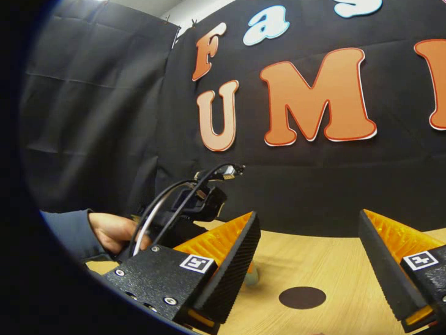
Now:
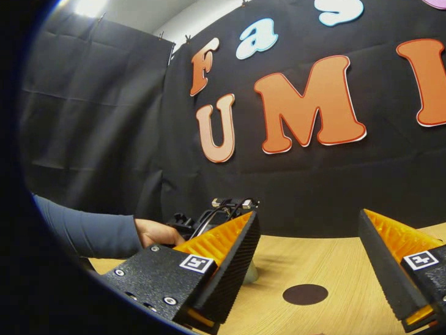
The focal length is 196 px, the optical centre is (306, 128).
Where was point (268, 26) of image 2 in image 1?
[280, 13]
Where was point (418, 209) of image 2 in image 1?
[420, 213]
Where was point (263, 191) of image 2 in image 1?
[263, 185]
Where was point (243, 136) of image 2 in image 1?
[245, 125]
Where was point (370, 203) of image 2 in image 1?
[372, 204]
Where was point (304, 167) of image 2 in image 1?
[308, 162]
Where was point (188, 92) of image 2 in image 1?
[190, 76]
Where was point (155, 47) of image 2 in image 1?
[160, 30]
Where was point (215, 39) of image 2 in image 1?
[222, 24]
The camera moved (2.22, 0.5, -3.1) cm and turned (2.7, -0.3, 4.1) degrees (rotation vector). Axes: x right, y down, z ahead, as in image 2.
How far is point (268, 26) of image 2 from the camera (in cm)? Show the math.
Same point in image 1: (280, 13)
Lens distortion: too large to triangulate
Estimated depth ≈ 73.0 cm
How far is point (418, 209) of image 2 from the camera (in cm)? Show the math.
Same point in image 1: (420, 213)
Lens distortion: too large to triangulate
Estimated depth ≈ 45.2 cm
